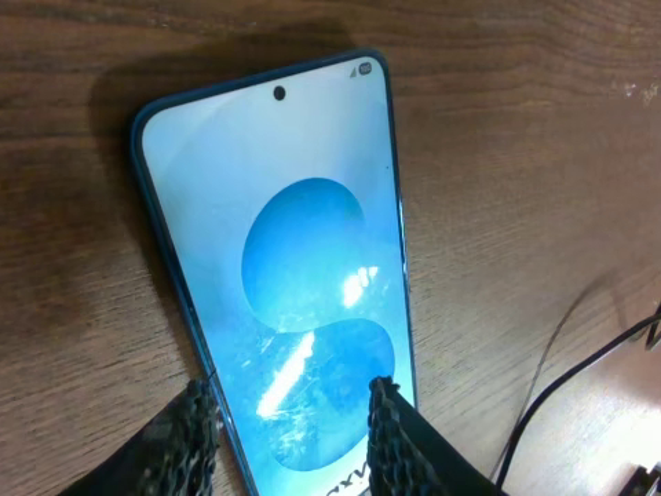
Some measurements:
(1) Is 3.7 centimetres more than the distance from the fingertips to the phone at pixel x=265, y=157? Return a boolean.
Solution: false
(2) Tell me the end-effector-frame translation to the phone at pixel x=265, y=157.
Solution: 0.8 centimetres to the left, then 4.4 centimetres up, then 3.7 centimetres forward
